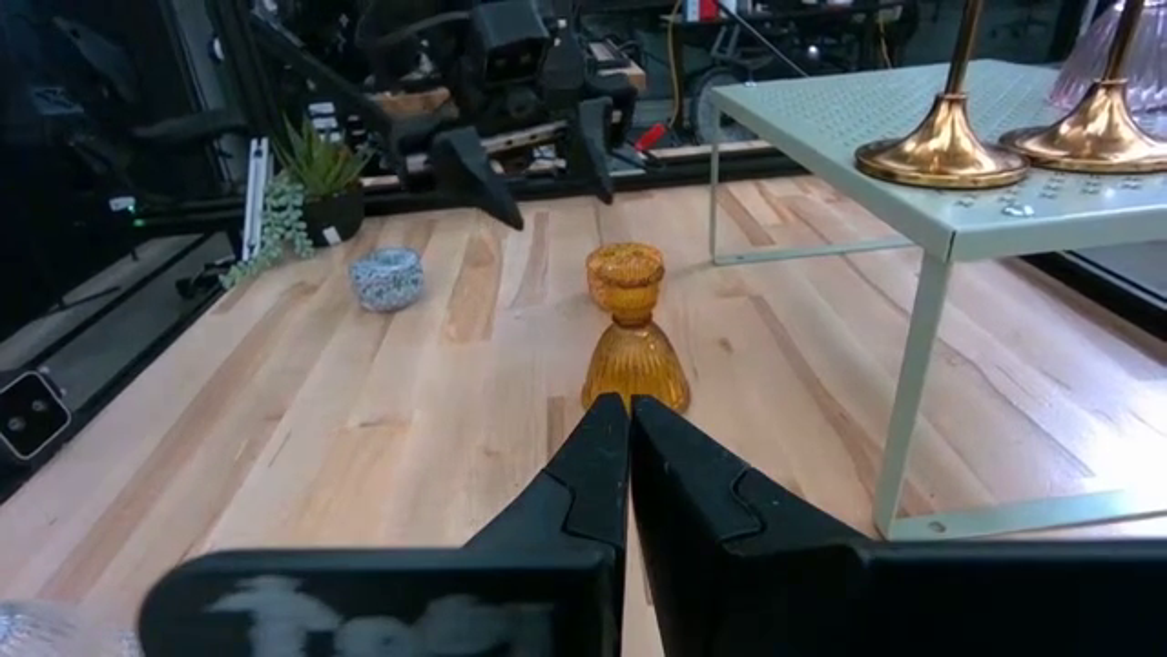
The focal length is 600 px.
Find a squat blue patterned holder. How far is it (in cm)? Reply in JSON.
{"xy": [387, 272], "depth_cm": 51.1}
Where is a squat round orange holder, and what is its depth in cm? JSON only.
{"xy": [633, 367], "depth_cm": 36.9}
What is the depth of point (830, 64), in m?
3.702
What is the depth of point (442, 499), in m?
0.323
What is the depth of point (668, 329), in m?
0.457
